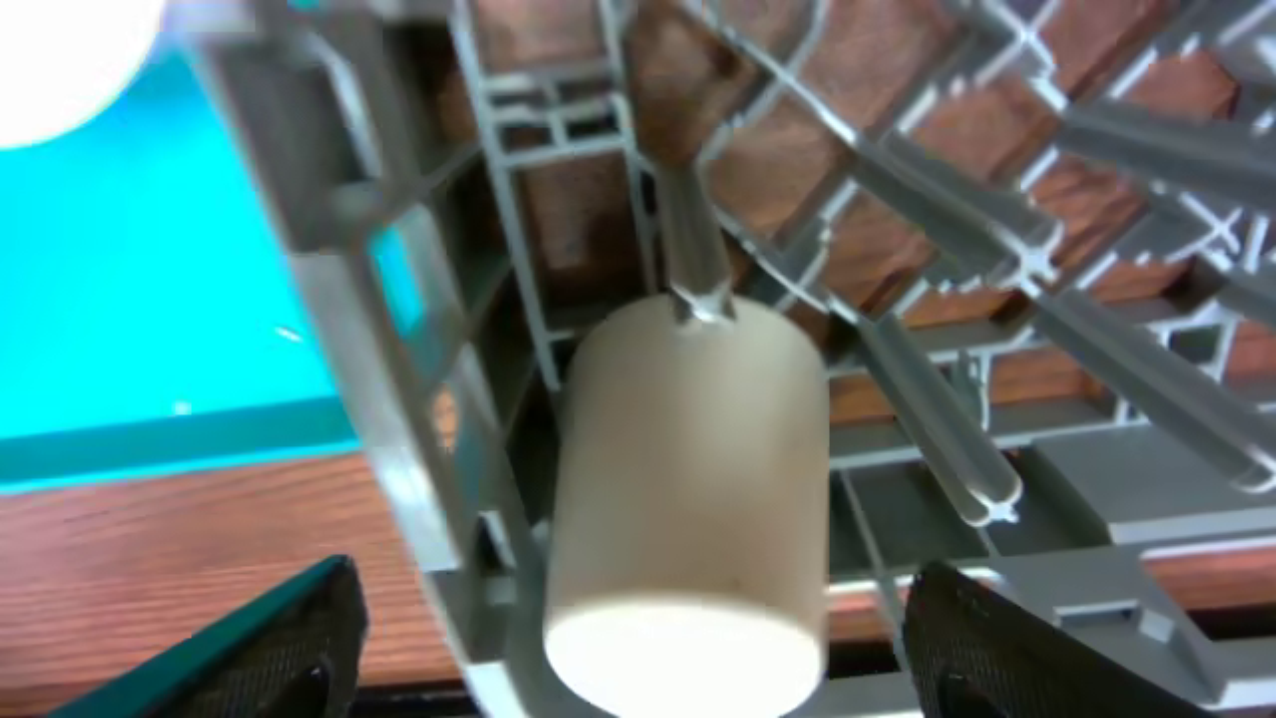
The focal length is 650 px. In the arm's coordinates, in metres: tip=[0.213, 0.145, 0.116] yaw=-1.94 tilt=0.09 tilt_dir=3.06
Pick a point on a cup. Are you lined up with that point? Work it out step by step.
Cup: at (686, 479)
Going straight down, the gripper lands at: (627, 413)
Gap right in the image ≈ 0.012 m
Gap up in the image ≈ -0.006 m
Image right, in the arm's axes = (cos(yaw), sin(yaw)) = (cos(-1.94), sin(-1.94)) = (-0.361, -0.933)
Image up, in the arm's axes = (-sin(yaw), cos(yaw)) = (0.933, -0.361)
Move = gap right × image right + gap up × image up = 0.012 × (-0.361, -0.933) + (-0.006) × (0.933, -0.361) = (-0.010, -0.009) m
New position = tip + move = (0.213, 0.145) + (-0.010, -0.009) = (0.203, 0.136) m
Distance to move = √((-0.010)² + (-0.009)²) = 0.013 m
Lined up (within 0.02 m)? 0.013 < 0.02, so yes
